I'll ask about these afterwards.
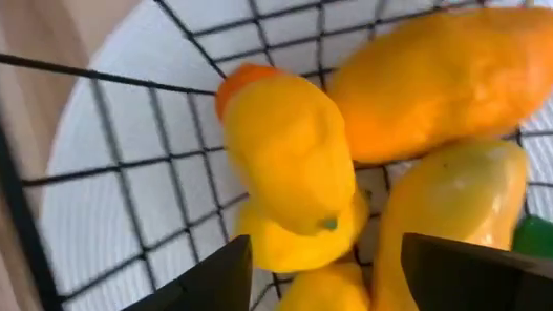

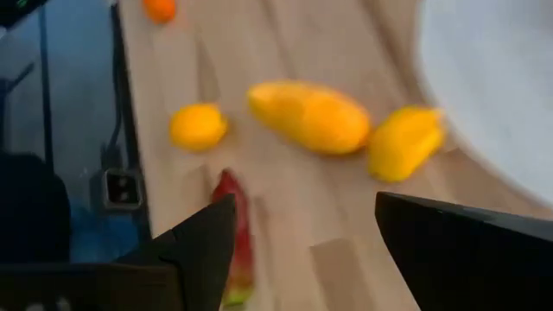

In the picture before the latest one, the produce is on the right.
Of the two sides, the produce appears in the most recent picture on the right.
